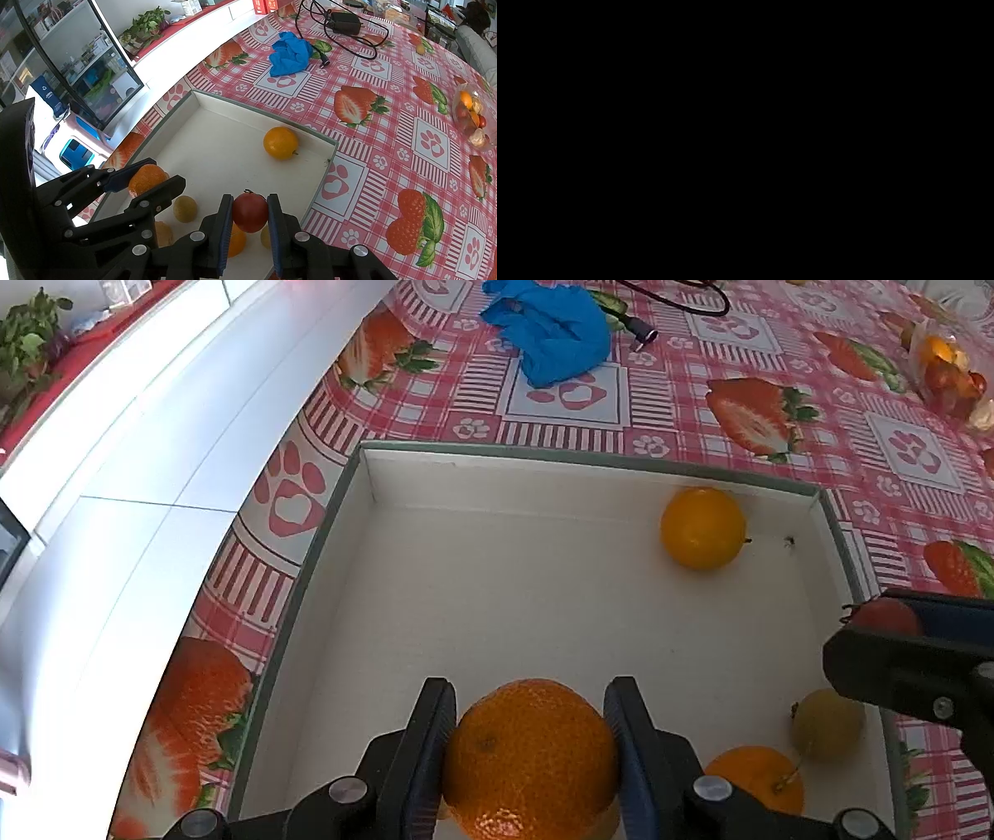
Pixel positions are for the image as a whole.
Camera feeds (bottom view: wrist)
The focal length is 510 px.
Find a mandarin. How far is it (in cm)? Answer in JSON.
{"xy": [529, 767], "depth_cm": 8.9}
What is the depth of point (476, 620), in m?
0.195
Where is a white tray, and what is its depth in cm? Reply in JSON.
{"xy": [592, 473], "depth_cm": 21.0}
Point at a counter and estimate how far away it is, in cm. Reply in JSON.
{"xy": [789, 347], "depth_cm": 34.3}
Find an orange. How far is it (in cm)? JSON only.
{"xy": [703, 528], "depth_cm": 19.3}
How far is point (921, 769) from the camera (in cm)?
15.3
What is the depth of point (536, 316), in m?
0.326
